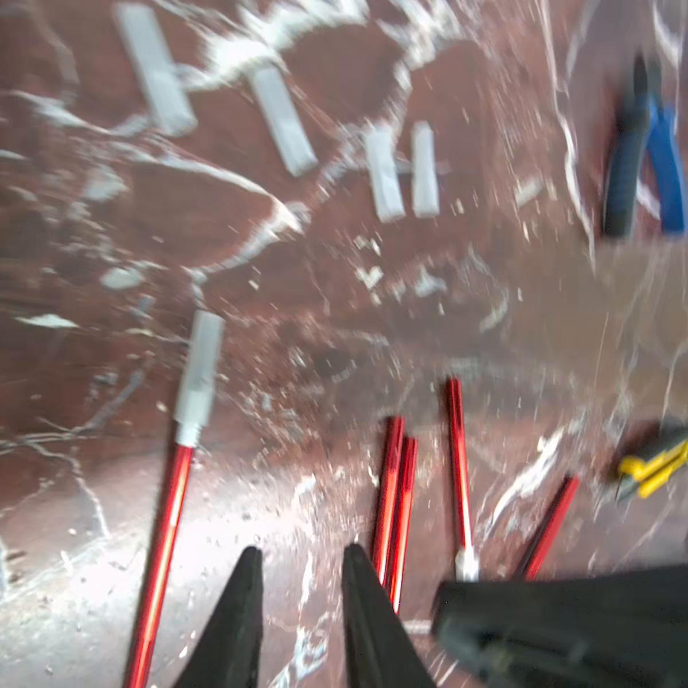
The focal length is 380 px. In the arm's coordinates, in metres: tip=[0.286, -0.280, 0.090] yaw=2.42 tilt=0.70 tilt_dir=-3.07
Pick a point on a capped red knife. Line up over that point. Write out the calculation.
Capped red knife: pixel (169, 523)
Spot straight below the gripper: (209, 475)
Offset right in the image ≈ -0.017 m
Offset up in the image ≈ -0.015 m
Image right, in the arm's axes = (cos(yaw), sin(yaw)) = (cos(2.42), sin(2.42)) = (-0.751, 0.661)
Image up, in the arm's axes = (-sin(yaw), cos(yaw)) = (-0.661, -0.751)
Move = offset right * image right + offset up * image up = -0.017 * (-0.751, 0.661) + (-0.015) * (-0.661, -0.751) = (0.023, 0.000) m
Target = tip + move = (0.286, -0.280) + (0.023, 0.000) = (0.309, -0.280) m
Distance to move = sqrt(0.023^2 + 0.000^2) = 0.023 m
Lined up already (within 0.02 m)? 0.023 >= 0.02, so no
